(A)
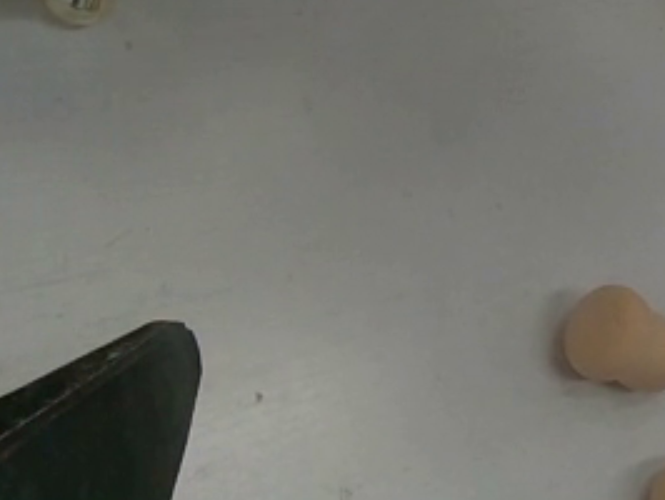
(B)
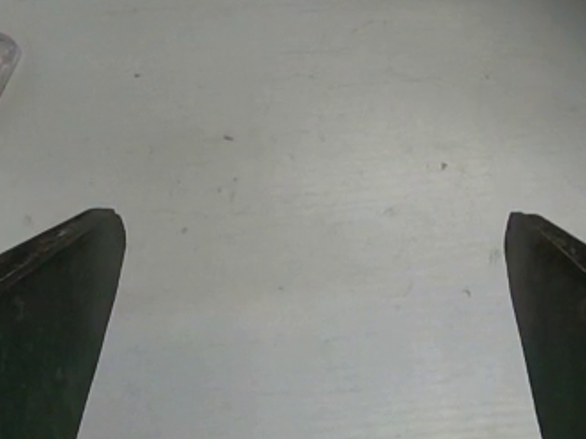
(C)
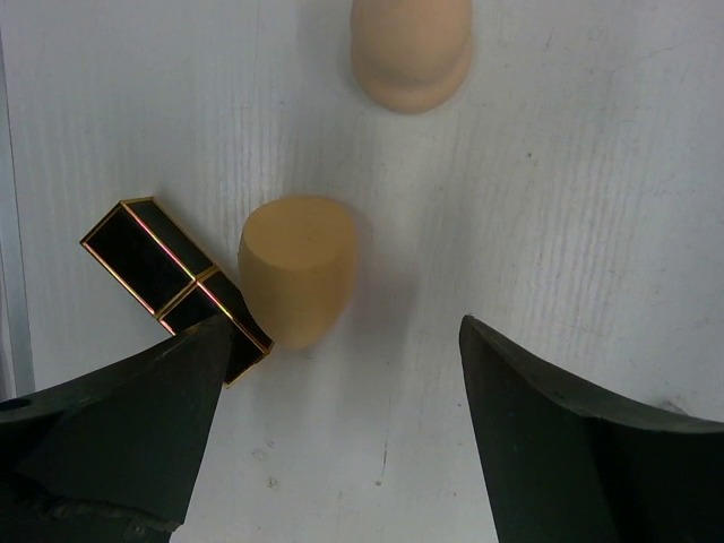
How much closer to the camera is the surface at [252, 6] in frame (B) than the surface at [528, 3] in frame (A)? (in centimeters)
14.7 centimetres.

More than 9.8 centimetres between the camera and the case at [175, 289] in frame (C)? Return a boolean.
True

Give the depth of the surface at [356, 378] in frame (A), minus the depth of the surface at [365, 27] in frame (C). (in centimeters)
24.5 centimetres.

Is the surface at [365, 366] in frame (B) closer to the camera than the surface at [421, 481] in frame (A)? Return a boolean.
True

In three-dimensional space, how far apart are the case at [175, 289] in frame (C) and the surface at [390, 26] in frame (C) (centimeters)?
10.9 centimetres.

